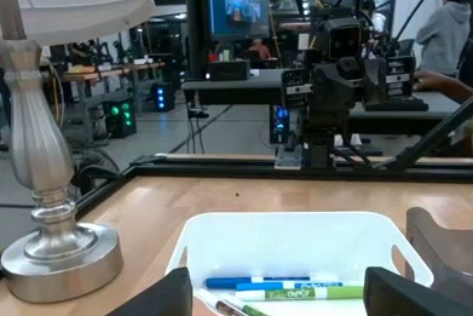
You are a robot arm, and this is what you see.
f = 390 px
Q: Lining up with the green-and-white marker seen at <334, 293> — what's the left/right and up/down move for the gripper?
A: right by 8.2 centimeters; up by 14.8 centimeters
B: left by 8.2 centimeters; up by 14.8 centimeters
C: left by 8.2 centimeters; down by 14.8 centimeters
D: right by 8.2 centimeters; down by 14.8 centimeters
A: D: right by 8.2 centimeters; down by 14.8 centimeters
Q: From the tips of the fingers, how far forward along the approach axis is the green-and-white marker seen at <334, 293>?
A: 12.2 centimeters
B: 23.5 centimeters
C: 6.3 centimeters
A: B: 23.5 centimeters
